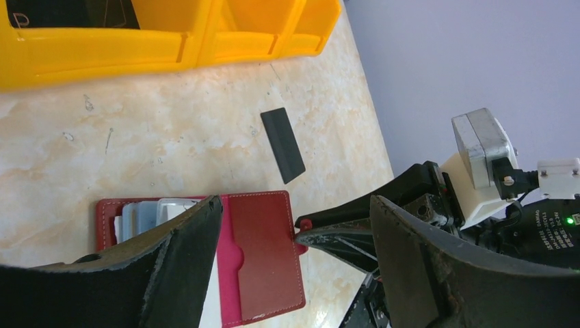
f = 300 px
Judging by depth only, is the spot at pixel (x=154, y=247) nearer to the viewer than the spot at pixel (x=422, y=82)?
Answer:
yes
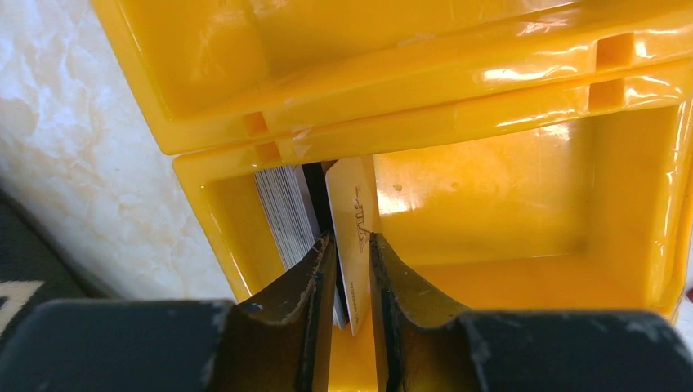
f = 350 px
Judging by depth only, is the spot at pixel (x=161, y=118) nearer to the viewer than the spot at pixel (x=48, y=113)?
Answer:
yes
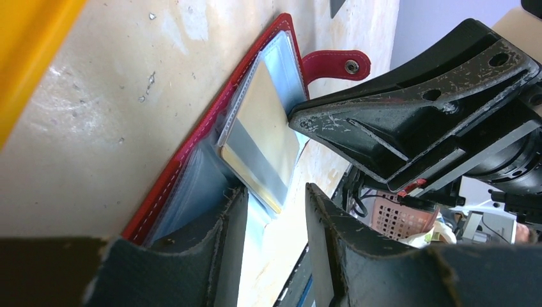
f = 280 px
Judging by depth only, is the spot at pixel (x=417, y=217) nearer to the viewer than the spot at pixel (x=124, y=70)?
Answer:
no
